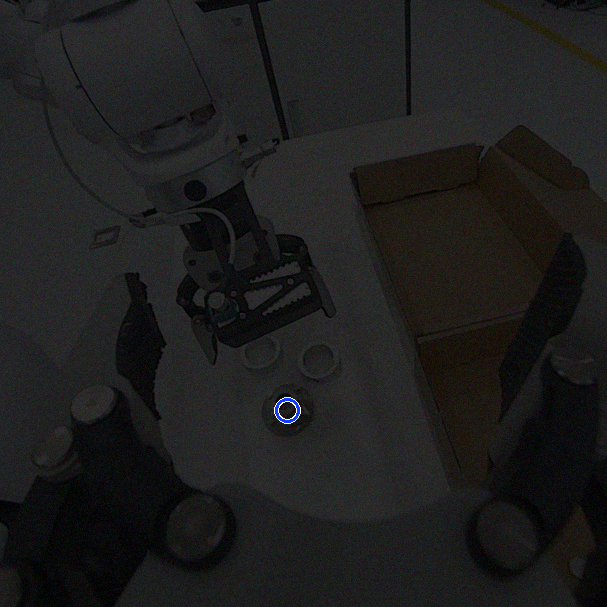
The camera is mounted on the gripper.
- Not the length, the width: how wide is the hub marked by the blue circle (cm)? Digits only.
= 5.4
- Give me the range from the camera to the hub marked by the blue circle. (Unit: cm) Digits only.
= 42.9
